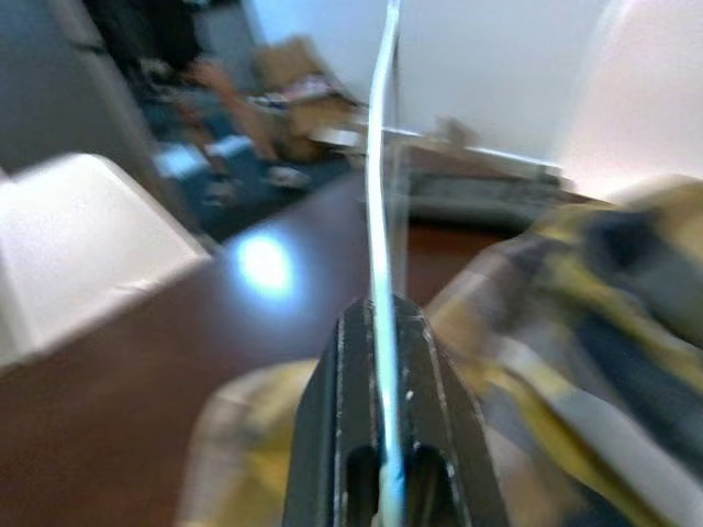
camera distance: the surface at x=531, y=166 less than the surface at x=628, y=200?
1. Yes
2. No

2

how far is the surface at x=617, y=54 from the surface at x=631, y=385 in real life
1. 35.3 cm
2. 17.6 cm

1

Checking: how far is the surface at x=628, y=200 from the surface at x=561, y=508?
1. 28.2 cm
2. 19.4 cm

2

From the camera, how far is the surface at x=460, y=400?
1. 7.4 cm
2. 4.7 cm
3. 3.0 cm

1

Depth-wise, the surface at x=617, y=54 or the surface at x=561, y=508: which comes first?
1. the surface at x=617, y=54
2. the surface at x=561, y=508

2

Is the surface at x=355, y=429 more in the foreground than the surface at x=631, y=385?
1. Yes
2. No

1

